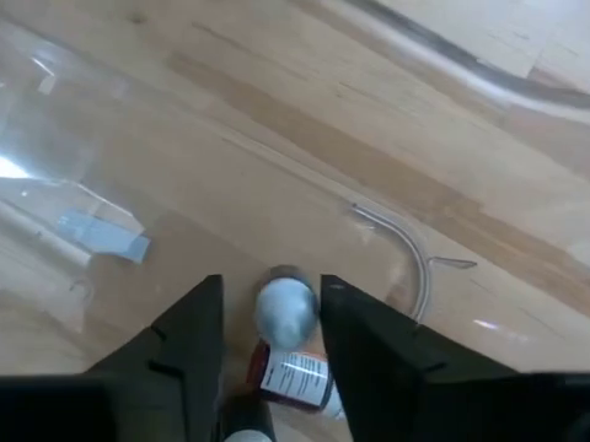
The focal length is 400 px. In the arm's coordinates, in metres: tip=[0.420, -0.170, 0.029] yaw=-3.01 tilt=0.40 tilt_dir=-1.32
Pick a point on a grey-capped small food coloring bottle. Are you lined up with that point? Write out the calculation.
Grey-capped small food coloring bottle: at (285, 306)
Going straight down, the gripper lands at: (273, 280)
Gap right in the image ~ 0.003 m
Gap up in the image ~ -0.007 m
Image right, in the arm's axes = (cos(yaw), sin(yaw)) = (cos(-3.01), sin(-3.01)) = (-0.991, -0.131)
Image up, in the arm's axes = (-sin(yaw), cos(yaw)) = (0.131, -0.991)
Move = gap right * image right + gap up * image up = 0.003 * (-0.991, -0.131) + (-0.007) * (0.131, -0.991) = (-0.004, 0.007) m
Target = tip + move = (0.420, -0.170) + (-0.004, 0.007) = (0.416, -0.163) m
Length of the move = sqrt((-0.004)**2 + 0.007**2) = 0.008 m
Lined up (within 0.02 m)? 0.008 < 0.02, so yes
